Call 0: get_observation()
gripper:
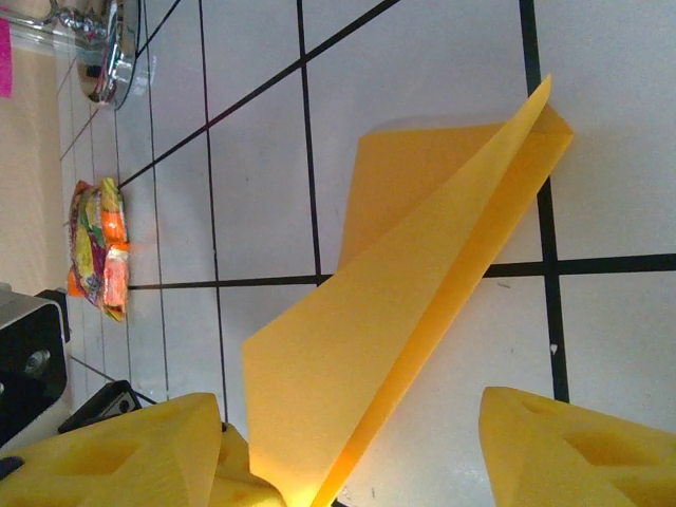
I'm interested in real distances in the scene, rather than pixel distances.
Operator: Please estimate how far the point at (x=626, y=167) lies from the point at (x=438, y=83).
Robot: 63 millimetres
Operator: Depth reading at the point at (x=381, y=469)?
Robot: 163 millimetres
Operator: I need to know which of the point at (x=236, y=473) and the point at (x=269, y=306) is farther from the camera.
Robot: The point at (x=269, y=306)
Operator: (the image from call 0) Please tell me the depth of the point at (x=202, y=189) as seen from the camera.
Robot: 272 millimetres
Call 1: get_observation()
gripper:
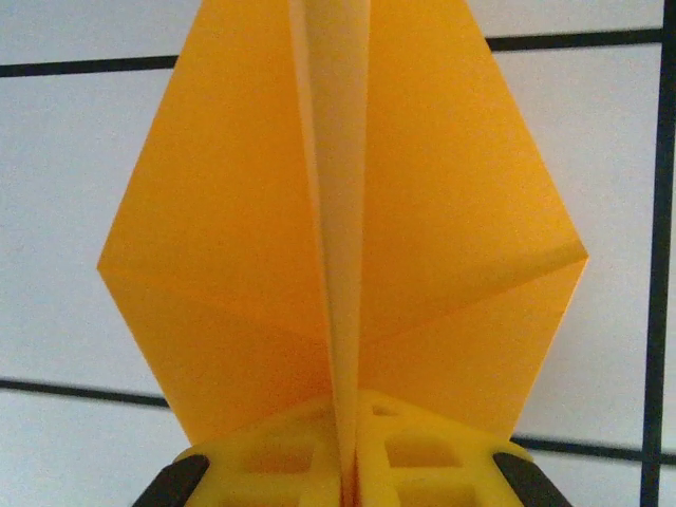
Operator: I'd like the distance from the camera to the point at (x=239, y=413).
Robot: 91 millimetres
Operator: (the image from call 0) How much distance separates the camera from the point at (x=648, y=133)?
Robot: 96 millimetres
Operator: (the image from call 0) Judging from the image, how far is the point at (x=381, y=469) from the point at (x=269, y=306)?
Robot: 95 millimetres
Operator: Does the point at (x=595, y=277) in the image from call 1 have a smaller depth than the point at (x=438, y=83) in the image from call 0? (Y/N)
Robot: Y
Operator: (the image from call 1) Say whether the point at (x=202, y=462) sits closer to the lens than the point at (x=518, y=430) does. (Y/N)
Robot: Y
